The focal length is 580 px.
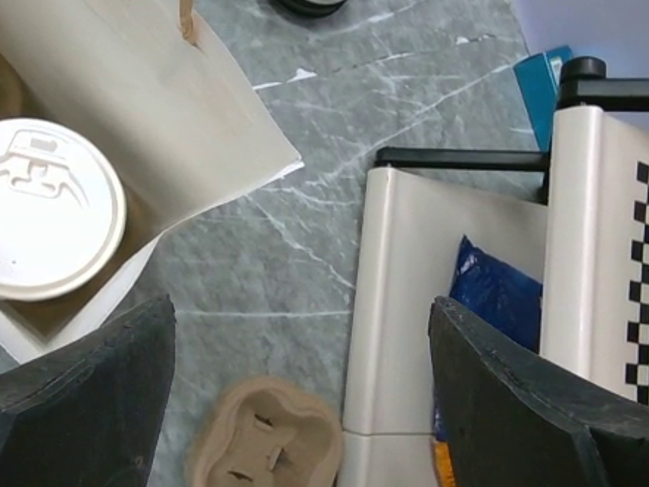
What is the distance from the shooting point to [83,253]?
0.287 meters

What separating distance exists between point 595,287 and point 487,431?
25.6cm

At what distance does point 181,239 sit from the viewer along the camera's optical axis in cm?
45.5

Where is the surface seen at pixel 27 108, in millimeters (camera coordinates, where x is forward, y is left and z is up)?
(370, 192, 87)

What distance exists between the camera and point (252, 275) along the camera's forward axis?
0.480 m

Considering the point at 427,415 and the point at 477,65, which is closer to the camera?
the point at 427,415

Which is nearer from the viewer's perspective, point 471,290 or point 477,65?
point 471,290

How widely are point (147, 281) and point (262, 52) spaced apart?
0.219 meters

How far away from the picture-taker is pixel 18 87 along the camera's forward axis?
36.3 cm

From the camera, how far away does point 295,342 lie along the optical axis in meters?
0.492

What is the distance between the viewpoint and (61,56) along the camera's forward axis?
289mm

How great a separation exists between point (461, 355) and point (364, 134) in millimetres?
442

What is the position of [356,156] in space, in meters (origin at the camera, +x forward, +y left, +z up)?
(0.535, -0.030, 0.080)

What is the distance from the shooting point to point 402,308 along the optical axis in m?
0.505

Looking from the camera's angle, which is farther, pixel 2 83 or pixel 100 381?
pixel 2 83

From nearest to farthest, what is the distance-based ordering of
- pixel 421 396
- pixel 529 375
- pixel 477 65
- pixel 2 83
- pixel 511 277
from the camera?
pixel 529 375, pixel 2 83, pixel 421 396, pixel 511 277, pixel 477 65

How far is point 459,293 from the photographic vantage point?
20.56 inches

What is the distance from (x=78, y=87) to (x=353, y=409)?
1.076ft

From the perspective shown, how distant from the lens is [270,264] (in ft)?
1.599

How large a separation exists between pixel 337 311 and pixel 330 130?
16.3 cm

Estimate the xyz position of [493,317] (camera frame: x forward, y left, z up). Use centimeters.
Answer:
(52.5, -15.3, -6.7)

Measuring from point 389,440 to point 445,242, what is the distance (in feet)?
0.597

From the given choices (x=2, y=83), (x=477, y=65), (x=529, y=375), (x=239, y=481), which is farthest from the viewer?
(x=477, y=65)
